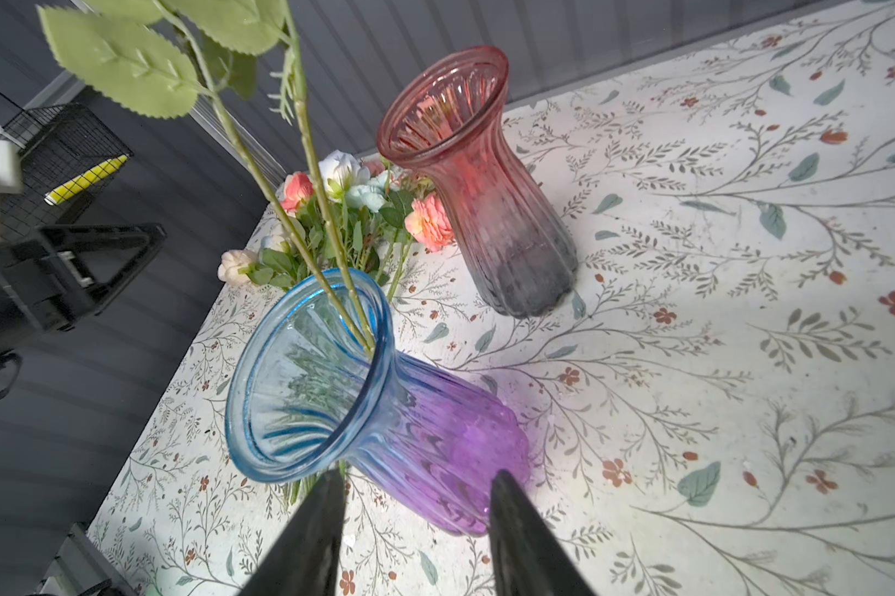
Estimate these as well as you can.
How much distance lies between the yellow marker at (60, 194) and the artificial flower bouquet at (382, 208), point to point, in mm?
Between the yellow marker at (60, 194) and the artificial flower bouquet at (382, 208), the distance is 429 millimeters.
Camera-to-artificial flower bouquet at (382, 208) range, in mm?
In this image, the depth of the artificial flower bouquet at (382, 208) is roughly 524 millimeters.
